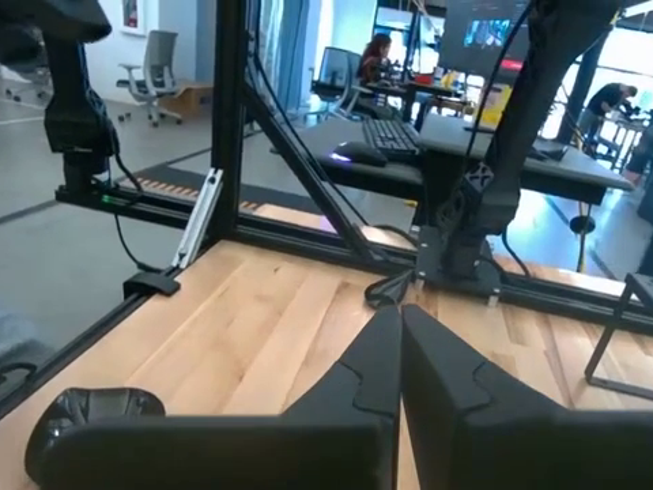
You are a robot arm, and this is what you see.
What depth does the camera see the surface at (x=138, y=27) at?
a) 2.48 meters
b) 4.78 meters
Answer: b) 4.78 meters
Camera distance of the surface at (x=495, y=226)?
a) 0.21 meters
b) 0.12 meters
c) 0.59 meters
d) 0.35 meters
Answer: c) 0.59 meters
What's the camera depth reading for the surface at (x=426, y=89)?
a) 3.50 meters
b) 6.80 meters
c) 1.80 meters
Answer: a) 3.50 meters
